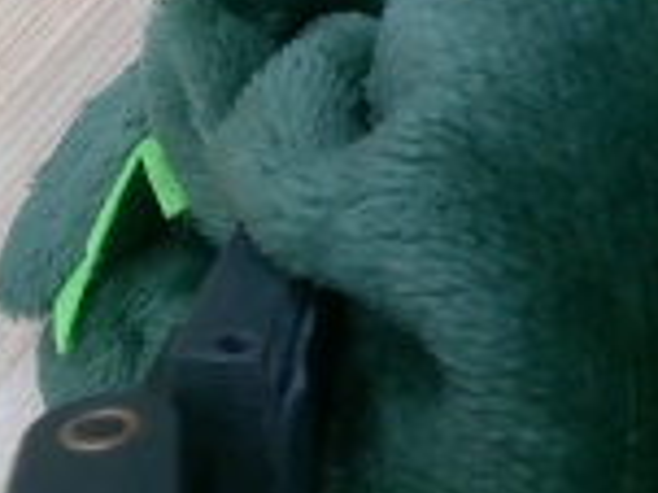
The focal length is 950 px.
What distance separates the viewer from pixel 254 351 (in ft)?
0.245

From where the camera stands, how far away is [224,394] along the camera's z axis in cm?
7.4

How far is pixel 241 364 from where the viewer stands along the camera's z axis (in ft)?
0.241

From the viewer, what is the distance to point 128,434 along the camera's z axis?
70 millimetres

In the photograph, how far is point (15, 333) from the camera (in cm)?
17.4

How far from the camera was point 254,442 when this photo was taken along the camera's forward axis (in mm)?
75
